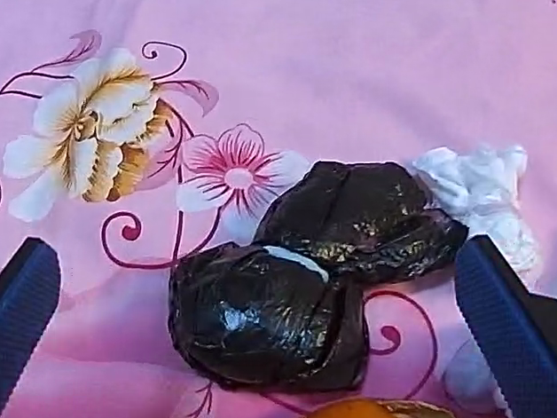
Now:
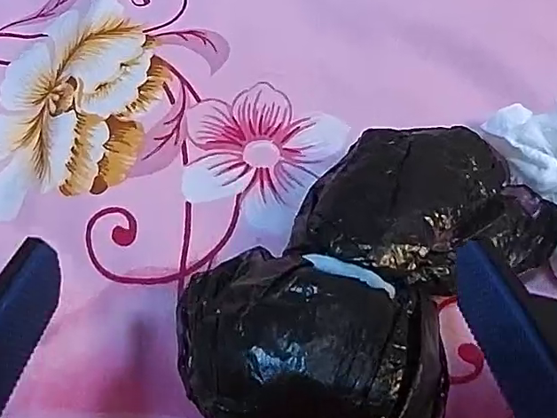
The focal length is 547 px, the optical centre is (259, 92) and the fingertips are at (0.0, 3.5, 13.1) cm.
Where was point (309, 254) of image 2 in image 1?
[266, 245]
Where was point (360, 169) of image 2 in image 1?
[308, 190]
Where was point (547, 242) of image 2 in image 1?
[453, 251]
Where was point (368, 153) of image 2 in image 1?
[316, 179]
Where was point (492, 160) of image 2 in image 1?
[416, 188]
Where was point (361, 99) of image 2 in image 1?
[321, 140]
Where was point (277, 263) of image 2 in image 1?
[242, 250]
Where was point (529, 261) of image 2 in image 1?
[437, 264]
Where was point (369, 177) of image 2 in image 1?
[314, 195]
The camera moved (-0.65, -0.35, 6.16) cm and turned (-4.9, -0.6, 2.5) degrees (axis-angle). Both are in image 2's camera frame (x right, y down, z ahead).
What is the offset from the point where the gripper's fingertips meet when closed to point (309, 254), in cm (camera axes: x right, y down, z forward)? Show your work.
Match in image 1: (266, 245)
Lens distortion: small
Without the rotation = (266, 245) rotated by (4.9, 0.6, -2.5) degrees = (277, 195)
Disparity in y = 195 - 254 = -59 px
Pixels from centre = 195 - 92 = 103 px
Depth = (focal length * move down - pixels from centre * move ahead) / disparity = (547 * (-0.35) - 103 * 6.16) / (-59) = (-191.45 - 634.48) / (-59) = -825.93 / (-59) = 14.0 cm
Right of the camera ~ 1.3 cm
Down from the camera ~ 4.3 cm
Offset = (right, down, depth) - fingertips = (1.3, 4.3, 14.0) - (0.0, 3.5, 13.1) = (1.3, 0.8, 0.9) cm
If I closed now, would that point be between the fingertips? maybe
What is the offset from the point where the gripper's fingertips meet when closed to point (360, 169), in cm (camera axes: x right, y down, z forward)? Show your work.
Match in image 1: (308, 190)
Lens distortion: small
Without the rotation = (308, 190) rotated by (4.9, 0.6, -2.5) degrees = (316, 140)
Disparity in x = 316 - 360 = -44 px
Pixels from centre = 316 - 259 = 57 px
Depth = (focal length * move right - pixels from centre * move ahead) / disparity = (547 * (-0.65) - 57 * 6.16) / (-44) = (-355.55 - 351.12) / (-44) = -706.67 / (-44) = 16.1 cm
Right of the camera = (x - centre x) * depth / focal length = (360 - 259) * 16.1 / 547 = 3.0 cm
Down from the camera = (y - centre y) * depth / focal length = (169 - 92) * 16.1 / 547 = 2.3 cm
Offset = (right, down, depth) - fingertips = (3.0, 2.3, 16.1) - (0.0, 3.5, 13.1) = (3.0, -1.2, 3.0) cm
If I closed now, would that point be between the fingertips? no
